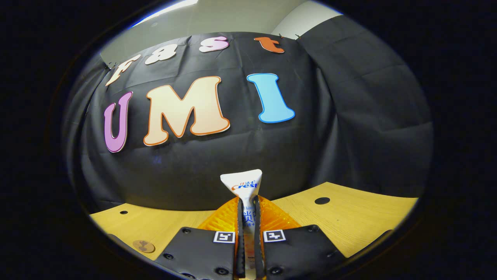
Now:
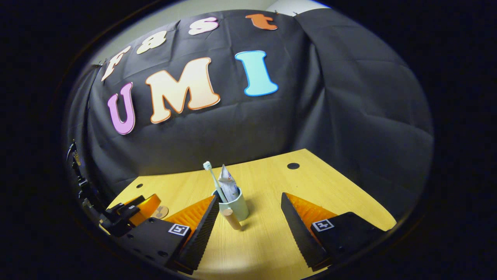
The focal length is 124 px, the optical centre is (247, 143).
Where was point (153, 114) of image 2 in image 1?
[147, 135]
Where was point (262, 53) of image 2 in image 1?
[274, 76]
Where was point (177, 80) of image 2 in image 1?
[181, 97]
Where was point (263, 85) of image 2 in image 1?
[279, 110]
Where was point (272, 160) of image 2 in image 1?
[293, 198]
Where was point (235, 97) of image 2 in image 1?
[248, 124]
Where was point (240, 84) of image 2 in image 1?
[254, 109]
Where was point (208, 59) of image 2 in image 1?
[217, 78]
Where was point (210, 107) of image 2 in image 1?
[217, 134]
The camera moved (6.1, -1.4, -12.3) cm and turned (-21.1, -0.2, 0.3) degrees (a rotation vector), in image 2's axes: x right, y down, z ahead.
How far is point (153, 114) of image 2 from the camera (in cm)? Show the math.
Match in image 1: (147, 135)
Lens distortion: too large to triangulate
Depth by eye ≈ 47.7 cm
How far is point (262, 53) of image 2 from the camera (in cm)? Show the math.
Match in image 1: (274, 76)
Lens distortion: too large to triangulate
Depth by eye ≈ 48.8 cm
